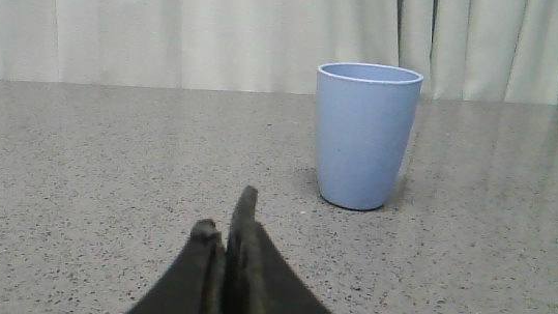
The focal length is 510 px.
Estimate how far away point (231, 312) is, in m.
0.102
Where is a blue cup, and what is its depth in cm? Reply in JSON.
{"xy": [368, 102], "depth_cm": 36.0}
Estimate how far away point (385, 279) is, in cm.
31.1
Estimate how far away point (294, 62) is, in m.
0.792
